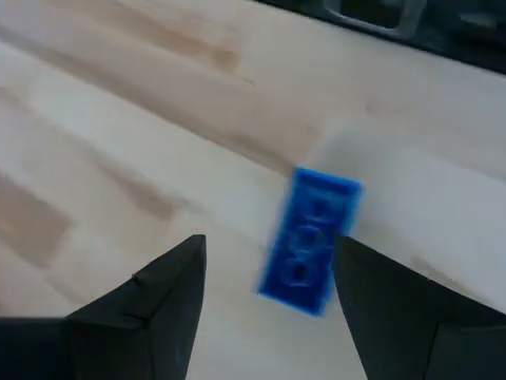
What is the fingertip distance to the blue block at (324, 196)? 61 mm
